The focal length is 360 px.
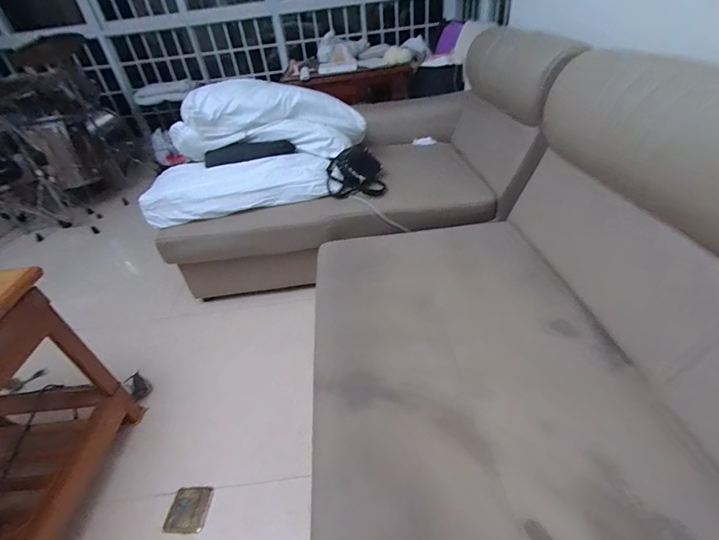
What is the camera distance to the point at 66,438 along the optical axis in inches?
42.27

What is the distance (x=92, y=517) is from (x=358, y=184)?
57.83 inches

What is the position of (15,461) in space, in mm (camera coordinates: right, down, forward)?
(-1008, 561, 1050)

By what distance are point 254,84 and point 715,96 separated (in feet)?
5.085

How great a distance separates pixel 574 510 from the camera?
1.992ft

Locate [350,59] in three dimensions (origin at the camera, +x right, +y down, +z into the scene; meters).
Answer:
(-0.063, -1.516, 2.581)

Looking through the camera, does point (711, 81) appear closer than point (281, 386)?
Yes

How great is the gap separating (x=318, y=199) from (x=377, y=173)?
318 millimetres

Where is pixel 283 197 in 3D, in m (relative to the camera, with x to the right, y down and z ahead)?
(-0.329, -0.312, 1.551)

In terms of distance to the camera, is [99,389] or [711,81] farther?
[99,389]

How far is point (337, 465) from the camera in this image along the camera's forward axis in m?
0.705

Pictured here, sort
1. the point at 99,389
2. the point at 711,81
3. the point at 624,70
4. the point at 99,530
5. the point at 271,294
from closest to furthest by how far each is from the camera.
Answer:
1. the point at 711,81
2. the point at 624,70
3. the point at 99,530
4. the point at 99,389
5. the point at 271,294

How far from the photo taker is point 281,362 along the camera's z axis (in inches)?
59.94

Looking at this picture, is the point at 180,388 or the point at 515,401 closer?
the point at 515,401

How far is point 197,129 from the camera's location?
1.559 metres

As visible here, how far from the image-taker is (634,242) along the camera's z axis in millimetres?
885

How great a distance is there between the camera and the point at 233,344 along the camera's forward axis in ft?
5.089

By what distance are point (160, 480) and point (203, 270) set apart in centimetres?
85.9

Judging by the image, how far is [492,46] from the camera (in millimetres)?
1630

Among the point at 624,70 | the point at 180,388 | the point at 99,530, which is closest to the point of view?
the point at 624,70

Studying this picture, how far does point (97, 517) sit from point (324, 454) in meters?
0.803

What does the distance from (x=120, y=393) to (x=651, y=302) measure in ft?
5.319

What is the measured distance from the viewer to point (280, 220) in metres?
1.602
